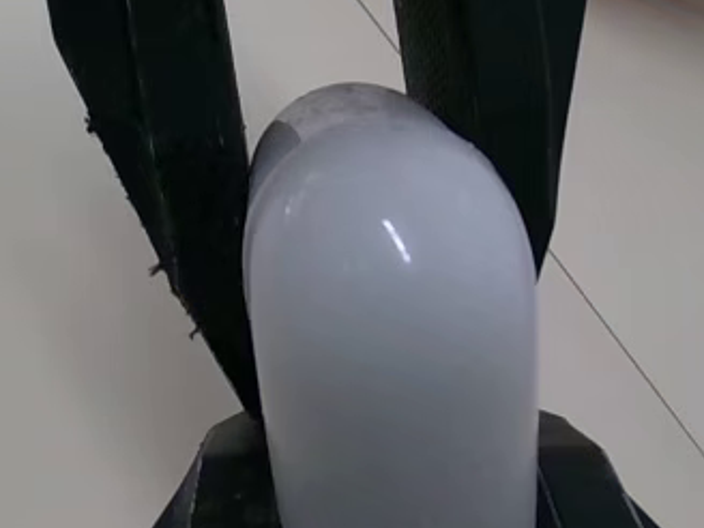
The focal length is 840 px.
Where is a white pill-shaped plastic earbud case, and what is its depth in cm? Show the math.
Pixel: (387, 256)
Opposite edges: (262, 404), (535, 399)
Apparent size = sqrt((535 - 262)^2 + (404 - 399)^2) = 273 px
Actual size: about 2.1 cm
Depth = focal length * actual size / apparent size = 840 * 2.1 / 273 = 6.5 cm
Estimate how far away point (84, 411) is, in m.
0.20
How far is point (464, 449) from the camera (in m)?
0.06
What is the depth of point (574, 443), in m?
0.08
